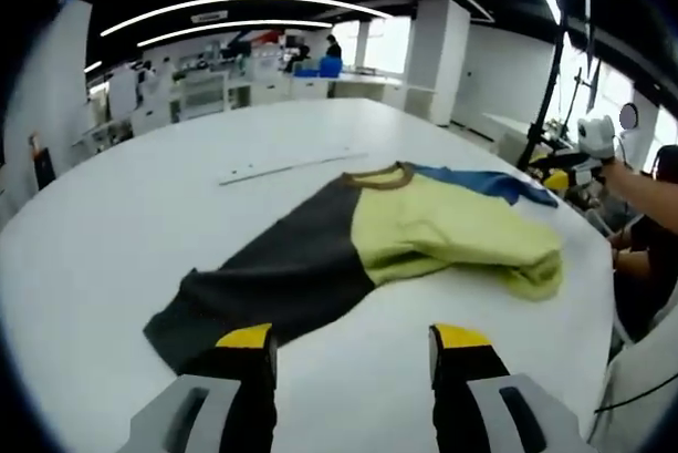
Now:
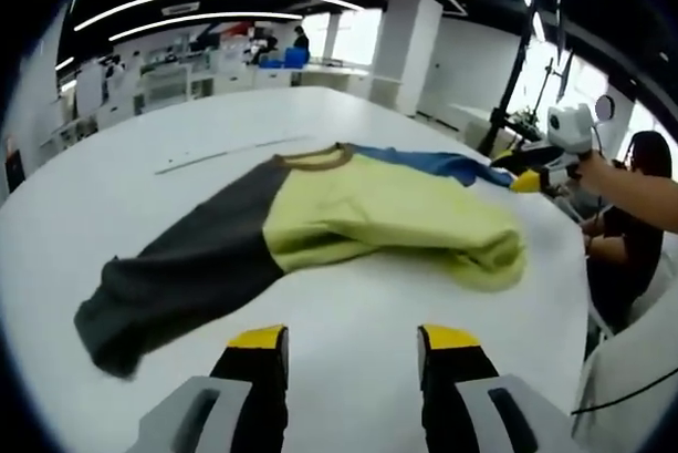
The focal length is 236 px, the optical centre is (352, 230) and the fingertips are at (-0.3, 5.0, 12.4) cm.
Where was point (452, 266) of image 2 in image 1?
[508, 280]
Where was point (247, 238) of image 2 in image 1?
[335, 255]
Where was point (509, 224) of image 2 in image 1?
[552, 243]
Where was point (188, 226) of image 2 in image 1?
[271, 241]
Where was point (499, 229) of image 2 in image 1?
[545, 249]
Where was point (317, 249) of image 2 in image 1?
[402, 265]
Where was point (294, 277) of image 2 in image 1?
[384, 290]
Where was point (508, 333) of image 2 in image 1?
[547, 340]
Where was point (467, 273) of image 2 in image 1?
[519, 286]
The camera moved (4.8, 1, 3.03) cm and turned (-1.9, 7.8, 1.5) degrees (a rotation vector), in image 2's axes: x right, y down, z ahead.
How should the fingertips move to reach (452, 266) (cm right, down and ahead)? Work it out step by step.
Same point in image 1: (508, 280)
Lens distortion: too large to triangulate
Depth by eye: about 22.4 cm
Right of the camera: about 10.2 cm
Down from the camera: about 3.6 cm
Offset = (right, down, depth) - fingertips = (10.2, 3.6, 22.4) - (-0.3, 5.0, 12.4) = (10.5, -1.4, 10.0) cm
Would closing now pinch that exact spot? no
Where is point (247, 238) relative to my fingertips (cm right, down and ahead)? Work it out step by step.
Same point in image 1: (335, 255)
Lens distortion: too large to triangulate
Depth by eye: about 18.3 cm
Right of the camera: about -8.8 cm
Down from the camera: about 0.7 cm
Offset = (right, down, depth) - fingertips = (-8.8, 0.7, 18.3) - (-0.3, 5.0, 12.4) = (-8.5, -4.3, 5.9) cm
Would closing now pinch that exact spot? no
